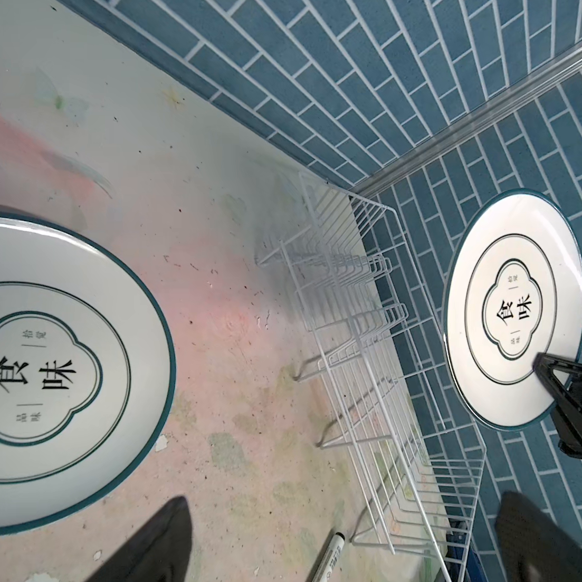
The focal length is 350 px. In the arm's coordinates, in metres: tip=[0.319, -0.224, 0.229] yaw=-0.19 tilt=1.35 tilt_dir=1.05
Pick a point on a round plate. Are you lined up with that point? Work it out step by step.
Round plate: at (14, 347)
Going straight down, the gripper lands at: (1, 575)
Offset right in the picture ≈ -0.049 m (measured parallel to the ground, though from here the point appears right of the landing spot)
Offset up in the picture ≈ 0.108 m
Picture right, in the arm's axes = (cos(yaw), sin(yaw)) = (cos(-0.19), sin(-0.19)) = (0.982, -0.189)
Picture up, in the arm's axes = (-sin(yaw), cos(yaw)) = (0.189, 0.982)
Move = offset right × picture right + offset up × picture up = -0.049 × (0.982, -0.189) + 0.108 × (0.189, 0.982) = (-0.028, 0.115) m
Goal = tip + move = (0.319, -0.224) + (-0.028, 0.115) = (0.291, -0.109) m
Distance to move = √((-0.028)² + 0.115²) = 0.118 m
Lined up (within 0.02 m)? 0.118 ≥ 0.02, so no
